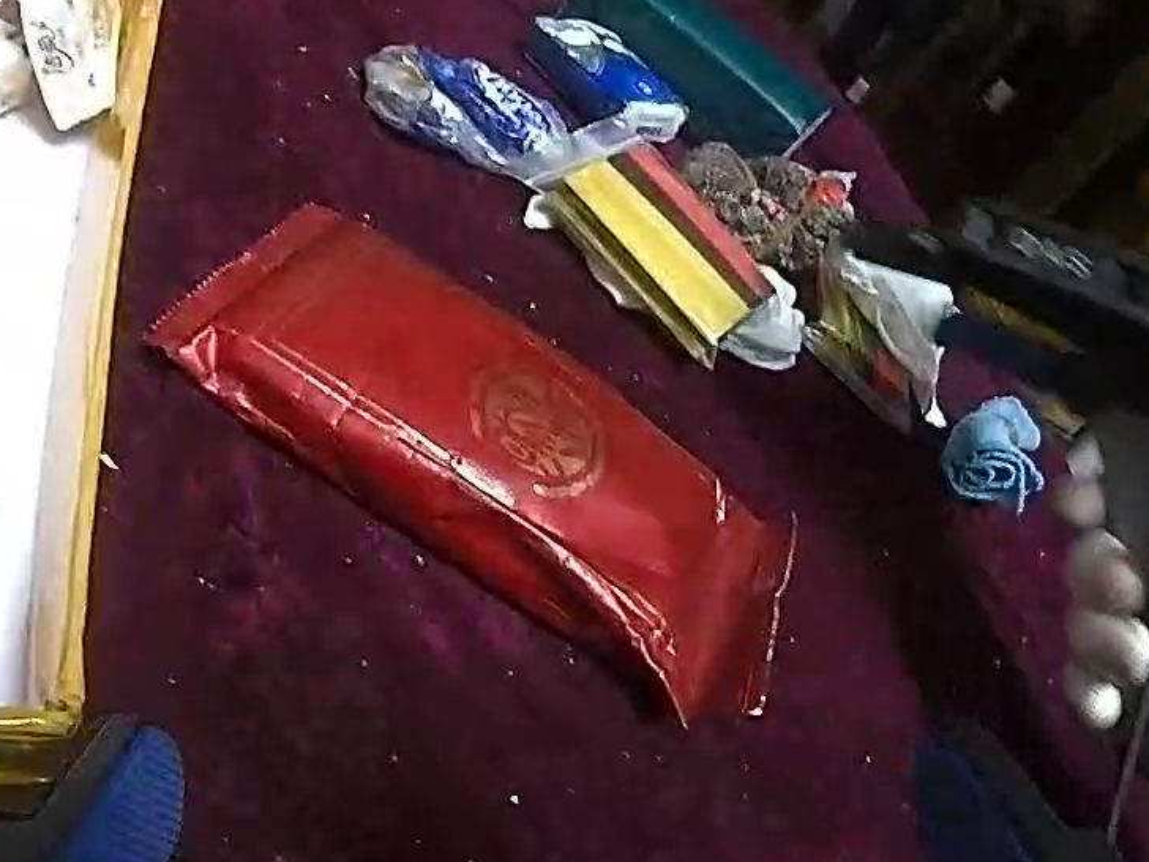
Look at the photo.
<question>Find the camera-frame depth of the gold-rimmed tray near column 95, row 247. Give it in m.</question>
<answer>0.188</answer>
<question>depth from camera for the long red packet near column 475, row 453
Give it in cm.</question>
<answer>22.4</answer>
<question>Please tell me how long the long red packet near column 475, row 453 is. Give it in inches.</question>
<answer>6.6</answer>
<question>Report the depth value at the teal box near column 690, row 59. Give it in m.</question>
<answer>0.470</answer>
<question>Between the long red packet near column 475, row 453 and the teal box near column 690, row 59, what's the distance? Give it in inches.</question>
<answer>13.1</answer>
